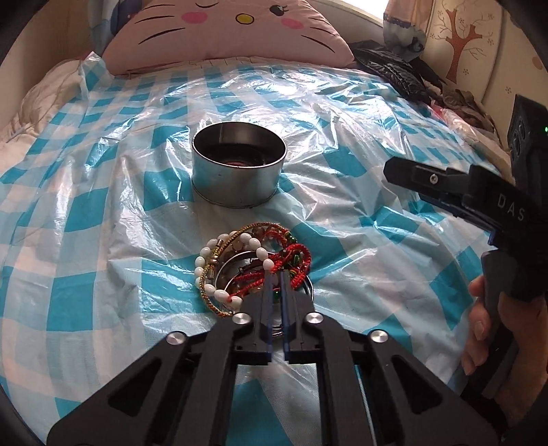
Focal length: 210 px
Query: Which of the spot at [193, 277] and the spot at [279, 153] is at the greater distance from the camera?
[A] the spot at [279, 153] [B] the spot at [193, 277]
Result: [A]
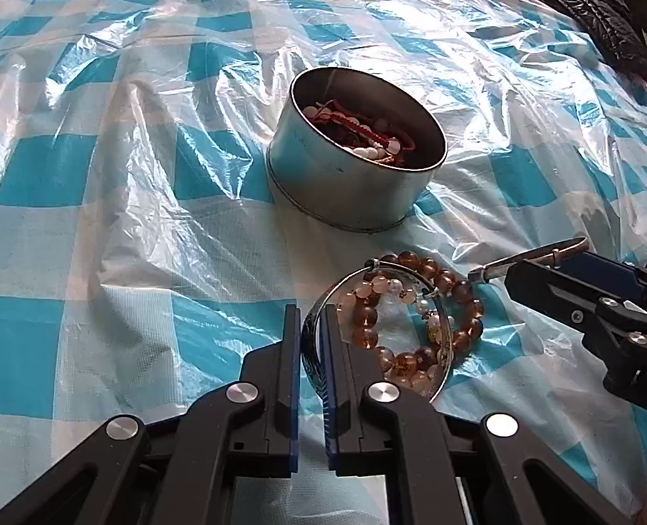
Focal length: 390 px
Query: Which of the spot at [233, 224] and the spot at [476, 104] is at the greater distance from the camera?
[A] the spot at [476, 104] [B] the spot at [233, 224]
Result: [A]
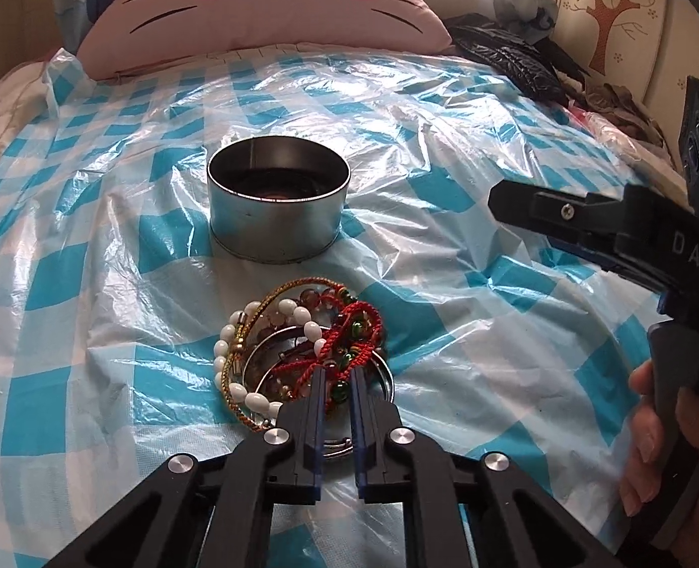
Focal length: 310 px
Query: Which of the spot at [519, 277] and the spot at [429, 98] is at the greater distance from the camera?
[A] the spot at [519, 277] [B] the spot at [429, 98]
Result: [B]
